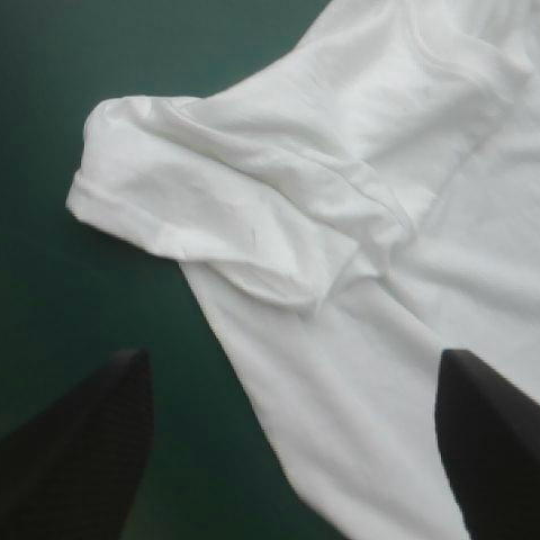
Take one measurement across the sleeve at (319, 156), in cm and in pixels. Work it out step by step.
Physical size ≈ 22.0 cm
Endpoints: (130, 240), (484, 84)
Apparent size = √((484 − 130)² + (240 − 84)²) = 387 px
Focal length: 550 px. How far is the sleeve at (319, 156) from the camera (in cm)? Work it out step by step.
Depth = focal length × physical size / apparent size = 550 × 22.0 / 387 = 31.3 cm
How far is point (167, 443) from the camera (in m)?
0.300
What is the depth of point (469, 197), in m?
0.319
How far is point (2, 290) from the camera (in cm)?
30.8
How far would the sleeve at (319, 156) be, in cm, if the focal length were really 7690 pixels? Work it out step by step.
Depth = focal length × physical size / apparent size = 7690 × 22.0 / 387 = 437.2 cm
